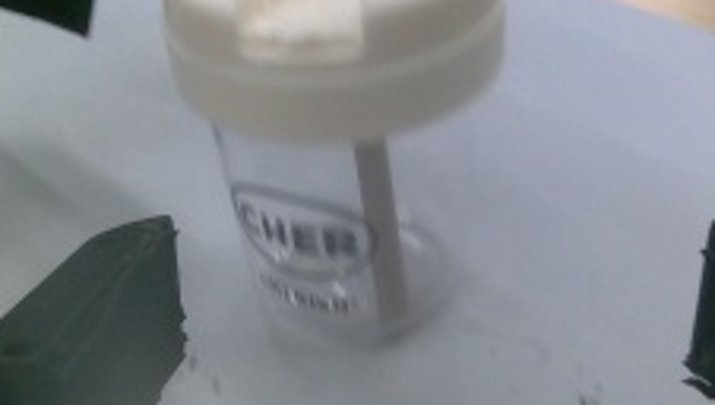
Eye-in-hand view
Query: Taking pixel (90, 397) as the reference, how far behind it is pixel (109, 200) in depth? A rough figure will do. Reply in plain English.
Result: Behind pixel (90, 397), at a greater camera distance, sits pixel (109, 200), by 20 centimetres.
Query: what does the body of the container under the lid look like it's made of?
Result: it looks like clear plastic or glass.
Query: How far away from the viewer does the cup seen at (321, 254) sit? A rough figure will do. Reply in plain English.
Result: The photo places the cup seen at (321, 254) at a depth of 18 centimetres.
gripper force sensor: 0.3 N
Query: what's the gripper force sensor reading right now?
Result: the gripper force sensor reads 0.3 N.
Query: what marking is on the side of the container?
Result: there's dark printed lettering inside an oval outline, with a smaller line of text below it.
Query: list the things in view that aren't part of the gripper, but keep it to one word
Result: container
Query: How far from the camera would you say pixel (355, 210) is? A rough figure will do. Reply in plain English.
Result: The photo places pixel (355, 210) at a depth of 17 centimetres.
